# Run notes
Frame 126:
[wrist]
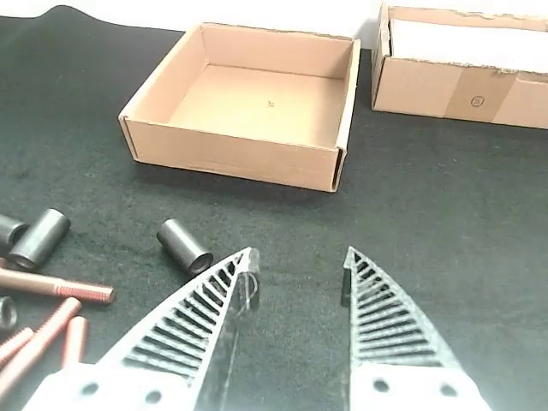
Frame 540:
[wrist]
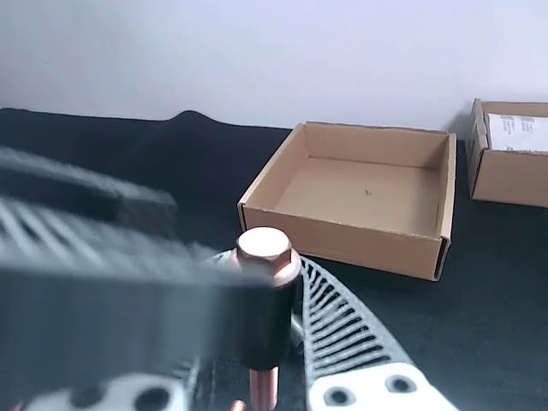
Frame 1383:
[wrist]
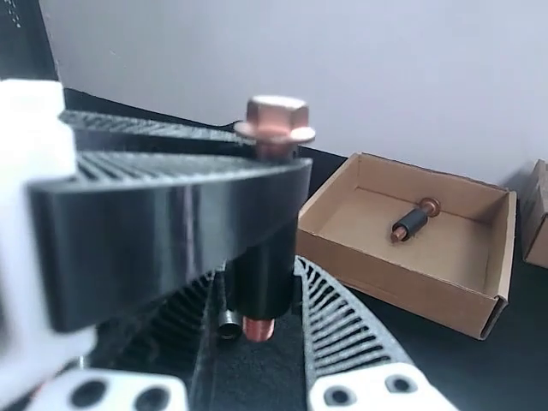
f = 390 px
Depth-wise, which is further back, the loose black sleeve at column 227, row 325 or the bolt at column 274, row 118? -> loose black sleeve
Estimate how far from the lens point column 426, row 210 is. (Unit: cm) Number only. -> 37.0
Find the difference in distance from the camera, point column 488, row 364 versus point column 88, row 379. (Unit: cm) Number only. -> 17.3
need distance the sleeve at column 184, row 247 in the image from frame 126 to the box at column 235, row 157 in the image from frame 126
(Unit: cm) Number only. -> 7.4
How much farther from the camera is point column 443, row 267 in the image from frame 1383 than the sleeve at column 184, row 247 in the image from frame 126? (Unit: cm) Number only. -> 9.1
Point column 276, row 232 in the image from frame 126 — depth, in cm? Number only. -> 25.3
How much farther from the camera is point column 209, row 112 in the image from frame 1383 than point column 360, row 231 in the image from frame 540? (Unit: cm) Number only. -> 29.6
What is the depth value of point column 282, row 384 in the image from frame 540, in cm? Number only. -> 22.8
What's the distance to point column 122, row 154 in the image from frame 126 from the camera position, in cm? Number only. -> 29.7
